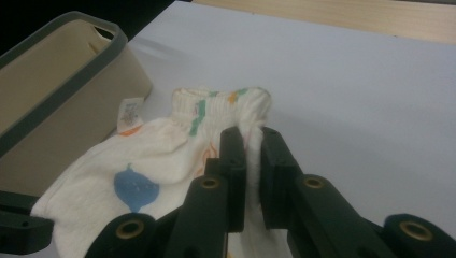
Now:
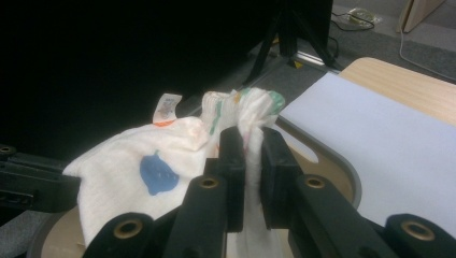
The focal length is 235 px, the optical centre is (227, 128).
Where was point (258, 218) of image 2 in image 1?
moved
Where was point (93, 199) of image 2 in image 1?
moved
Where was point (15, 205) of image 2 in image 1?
moved
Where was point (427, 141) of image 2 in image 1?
[224, 24]
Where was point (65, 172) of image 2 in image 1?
moved
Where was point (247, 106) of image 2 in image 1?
moved
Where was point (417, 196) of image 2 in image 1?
[207, 57]
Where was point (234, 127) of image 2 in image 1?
moved
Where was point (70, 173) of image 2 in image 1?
moved
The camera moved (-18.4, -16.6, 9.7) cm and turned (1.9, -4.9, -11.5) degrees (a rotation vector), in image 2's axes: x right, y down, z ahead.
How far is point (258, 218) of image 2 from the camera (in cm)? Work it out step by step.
Match in image 1: it moved, so can't triangulate
Depth ≈ 8.7 cm
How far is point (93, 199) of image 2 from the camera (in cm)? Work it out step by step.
Match in image 1: it moved, so can't triangulate
Depth ≈ 12.3 cm
